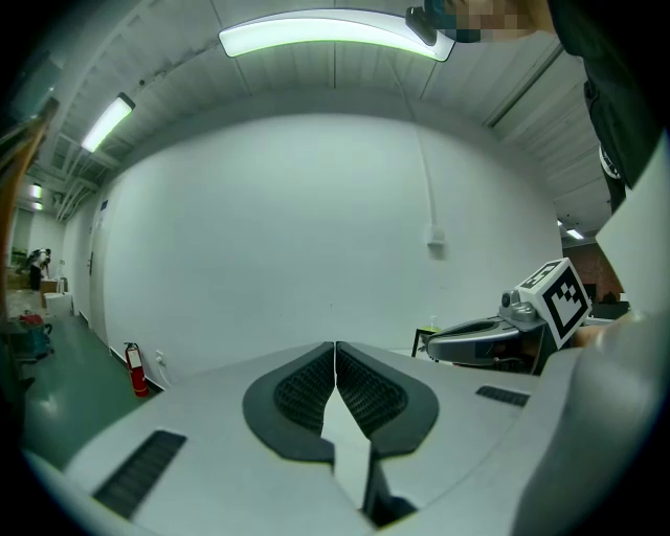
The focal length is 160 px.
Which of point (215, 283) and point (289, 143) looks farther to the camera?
point (289, 143)

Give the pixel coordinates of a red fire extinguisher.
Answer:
(132,366)

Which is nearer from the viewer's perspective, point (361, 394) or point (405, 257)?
point (361, 394)

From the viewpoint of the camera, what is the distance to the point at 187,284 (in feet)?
2.473

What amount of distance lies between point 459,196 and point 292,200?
1001 mm

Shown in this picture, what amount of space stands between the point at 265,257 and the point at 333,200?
0.453 metres

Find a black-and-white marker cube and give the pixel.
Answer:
(555,297)

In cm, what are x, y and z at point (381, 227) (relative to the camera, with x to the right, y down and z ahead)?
(24.7, -18.3, 77.5)

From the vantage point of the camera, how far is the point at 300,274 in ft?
2.478

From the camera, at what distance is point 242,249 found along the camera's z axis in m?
0.768

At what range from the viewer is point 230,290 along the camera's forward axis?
2.456 feet

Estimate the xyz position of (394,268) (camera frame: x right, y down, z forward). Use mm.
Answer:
(303, 24, 756)

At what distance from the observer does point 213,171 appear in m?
0.821

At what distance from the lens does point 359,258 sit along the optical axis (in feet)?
2.500

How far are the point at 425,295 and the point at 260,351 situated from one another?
2.952 feet

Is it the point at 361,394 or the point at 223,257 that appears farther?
the point at 223,257

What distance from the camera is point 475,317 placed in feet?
2.350

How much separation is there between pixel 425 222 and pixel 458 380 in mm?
903

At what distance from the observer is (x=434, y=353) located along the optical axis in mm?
151

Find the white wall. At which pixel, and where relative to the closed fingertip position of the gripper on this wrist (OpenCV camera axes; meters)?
[313, 230], offset (-0.104, -0.217, 0.665)
